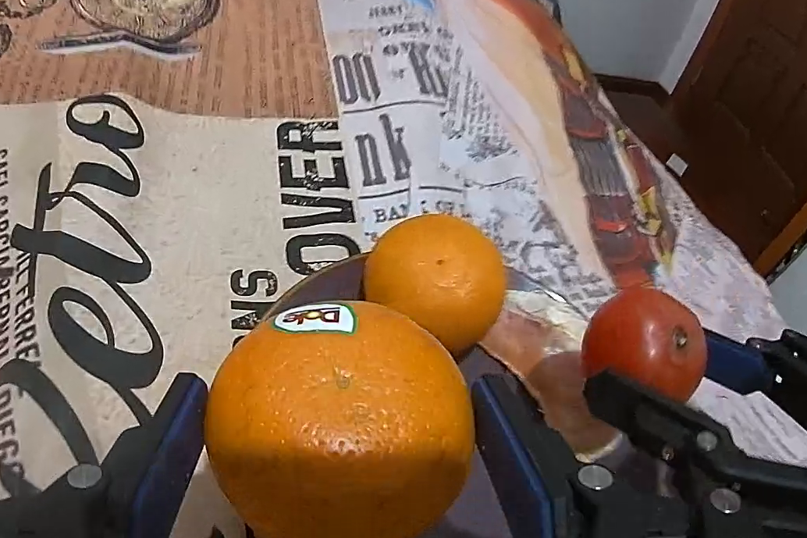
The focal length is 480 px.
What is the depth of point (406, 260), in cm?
19.7
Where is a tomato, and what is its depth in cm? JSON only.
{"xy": [642, 336], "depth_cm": 13.4}
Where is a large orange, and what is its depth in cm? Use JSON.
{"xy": [339, 410], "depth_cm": 9.1}
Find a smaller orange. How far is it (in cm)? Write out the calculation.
Location: (434, 269)
Endpoints: (380, 237), (499, 312)
Apparent span = √((499 - 380)² + (312 - 237)²) = 141 px
Physical span ≈ 6.1 cm
Distance = focal length × physical span / apparent span = 480 × 6.1 / 141 = 20.8 cm
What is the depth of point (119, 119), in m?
0.260
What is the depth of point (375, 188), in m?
0.285
